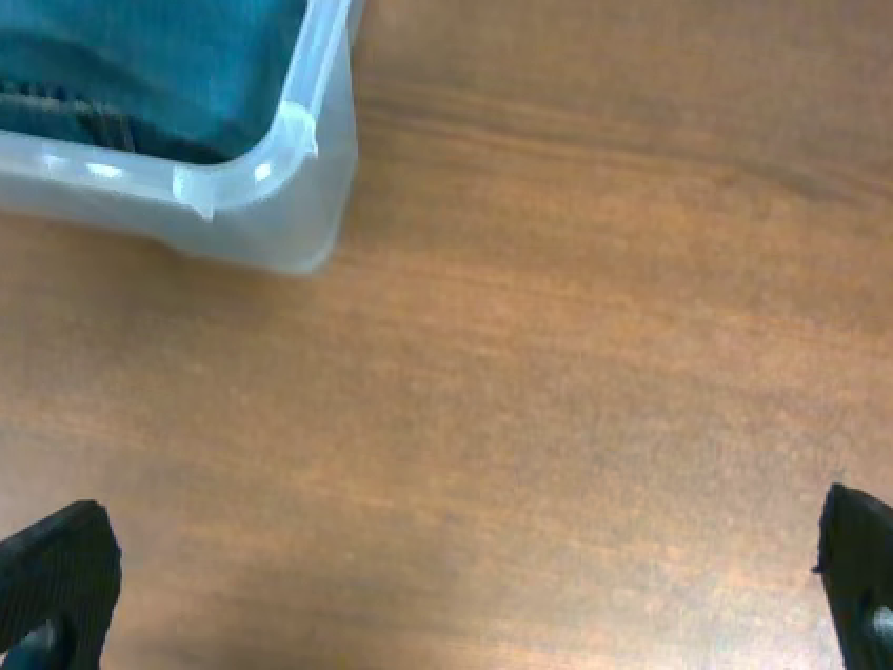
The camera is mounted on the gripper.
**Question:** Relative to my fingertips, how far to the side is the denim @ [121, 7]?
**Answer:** 12.2cm left

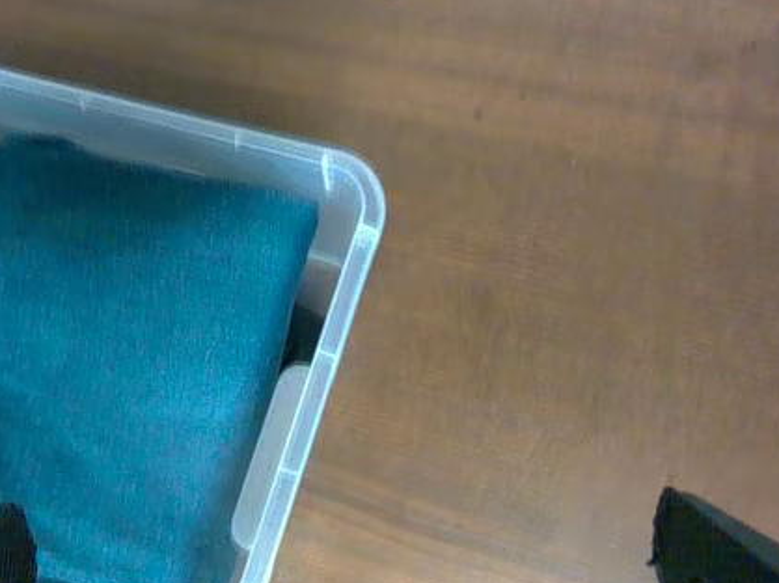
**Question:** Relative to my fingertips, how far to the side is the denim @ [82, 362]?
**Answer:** 11.6cm left

